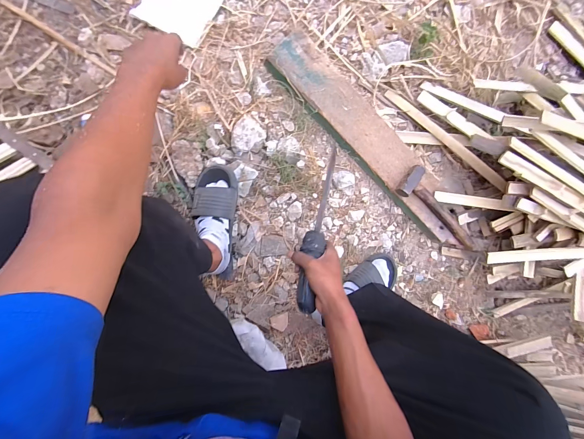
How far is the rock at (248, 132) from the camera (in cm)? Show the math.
Opposite edges: (246, 115), (246, 152)
Real size parallel to the image plane ~ 9.2 cm
Size in the image = 152 - 115 = 37 px
Focal length ~ 270 px
Depth = focal length * real size / size in the image = 270 * 9.2 / 37 = 67.1 cm
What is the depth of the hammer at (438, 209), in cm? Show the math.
Opposite edges: (398, 185), (474, 247)
Real size parallel to the image plane ~ 24.9 cm
Size in the image = sqrt((474 - 398)**2 + (247 - 185)**2) = 98 px
Depth = focal length * real size / size in the image = 270 * 24.9 / 98 = 68.6 cm
